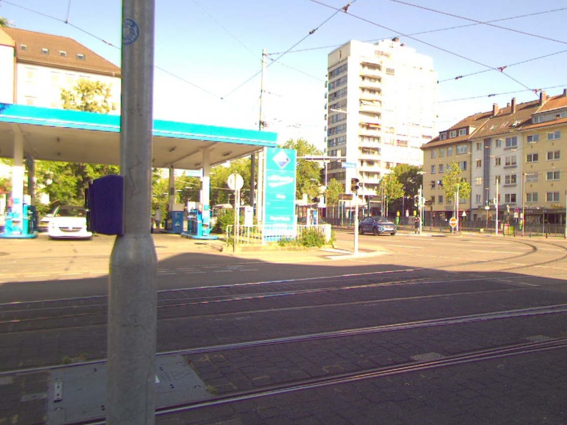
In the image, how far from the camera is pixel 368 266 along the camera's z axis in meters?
12.5

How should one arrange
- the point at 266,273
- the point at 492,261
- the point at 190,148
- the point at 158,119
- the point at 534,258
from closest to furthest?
the point at 266,273
the point at 492,261
the point at 534,258
the point at 158,119
the point at 190,148

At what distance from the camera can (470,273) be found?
10.7 m

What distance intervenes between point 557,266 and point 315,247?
358 inches

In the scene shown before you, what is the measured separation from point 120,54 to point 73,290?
7.95 meters

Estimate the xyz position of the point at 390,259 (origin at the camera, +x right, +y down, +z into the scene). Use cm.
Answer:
(327, 139, 1461)

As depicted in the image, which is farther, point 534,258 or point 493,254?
point 493,254

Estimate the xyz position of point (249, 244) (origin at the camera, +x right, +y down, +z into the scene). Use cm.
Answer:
(-123, 116, 1854)

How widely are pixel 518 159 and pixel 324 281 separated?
68995 millimetres

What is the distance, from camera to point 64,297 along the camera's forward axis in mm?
7832

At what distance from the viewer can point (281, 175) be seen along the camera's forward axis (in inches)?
792

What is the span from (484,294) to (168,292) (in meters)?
5.22

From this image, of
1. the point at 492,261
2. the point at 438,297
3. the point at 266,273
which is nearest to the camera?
the point at 438,297

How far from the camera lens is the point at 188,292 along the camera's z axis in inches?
330

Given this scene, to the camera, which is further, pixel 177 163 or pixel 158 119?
pixel 177 163

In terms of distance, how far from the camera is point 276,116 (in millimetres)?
30709

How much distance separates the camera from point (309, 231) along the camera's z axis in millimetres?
19807

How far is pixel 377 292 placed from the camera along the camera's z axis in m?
8.23

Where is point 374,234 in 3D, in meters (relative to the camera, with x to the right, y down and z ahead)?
(6.40, 1.49, 33.59)

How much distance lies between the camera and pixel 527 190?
222 feet

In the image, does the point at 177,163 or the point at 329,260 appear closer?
the point at 329,260

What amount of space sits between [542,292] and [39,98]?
201ft

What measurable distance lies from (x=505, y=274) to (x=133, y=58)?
1073 cm
